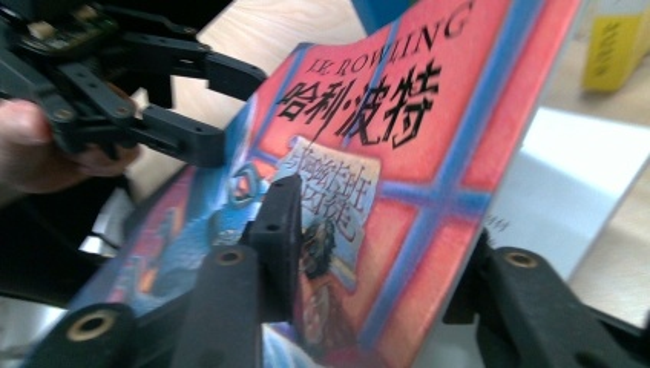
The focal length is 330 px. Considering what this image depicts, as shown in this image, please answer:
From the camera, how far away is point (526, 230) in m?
0.138

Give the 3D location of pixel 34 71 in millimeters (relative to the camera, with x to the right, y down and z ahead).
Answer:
(-134, -52, 154)

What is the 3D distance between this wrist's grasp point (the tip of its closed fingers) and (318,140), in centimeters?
3.7

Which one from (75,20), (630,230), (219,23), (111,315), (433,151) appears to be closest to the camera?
(111,315)

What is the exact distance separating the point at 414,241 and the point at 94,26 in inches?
8.32

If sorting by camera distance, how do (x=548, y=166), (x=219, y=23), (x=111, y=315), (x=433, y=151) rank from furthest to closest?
(x=219, y=23) > (x=548, y=166) > (x=433, y=151) > (x=111, y=315)

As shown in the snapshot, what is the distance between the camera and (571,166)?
0.142m

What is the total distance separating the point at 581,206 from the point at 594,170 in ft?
0.056

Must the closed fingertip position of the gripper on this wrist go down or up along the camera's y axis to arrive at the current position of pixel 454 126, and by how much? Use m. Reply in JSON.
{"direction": "up", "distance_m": 0.022}

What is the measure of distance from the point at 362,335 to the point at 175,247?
121 mm

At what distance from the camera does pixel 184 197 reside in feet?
0.591

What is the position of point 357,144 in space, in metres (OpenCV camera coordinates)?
(0.012, -0.014, 0.119)

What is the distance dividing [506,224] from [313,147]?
0.089 m

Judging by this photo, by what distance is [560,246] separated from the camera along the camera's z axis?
129 mm

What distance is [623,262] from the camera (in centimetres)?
11.8

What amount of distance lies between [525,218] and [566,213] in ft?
0.048

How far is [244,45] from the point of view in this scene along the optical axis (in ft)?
1.182

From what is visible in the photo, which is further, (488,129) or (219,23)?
(219,23)

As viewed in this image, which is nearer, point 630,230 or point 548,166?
point 630,230

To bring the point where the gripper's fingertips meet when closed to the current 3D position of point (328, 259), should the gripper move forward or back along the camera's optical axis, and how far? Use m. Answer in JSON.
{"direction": "back", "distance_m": 0.023}

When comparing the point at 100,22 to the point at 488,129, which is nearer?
the point at 488,129

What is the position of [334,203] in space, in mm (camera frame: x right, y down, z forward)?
(3, 6, 105)

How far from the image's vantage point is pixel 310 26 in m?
0.309

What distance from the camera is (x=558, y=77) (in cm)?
16.5

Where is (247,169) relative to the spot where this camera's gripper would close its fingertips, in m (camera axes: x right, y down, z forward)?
(-0.045, -0.013, 0.046)

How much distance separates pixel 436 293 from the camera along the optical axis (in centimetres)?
6.6

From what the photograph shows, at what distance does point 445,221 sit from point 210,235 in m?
0.115
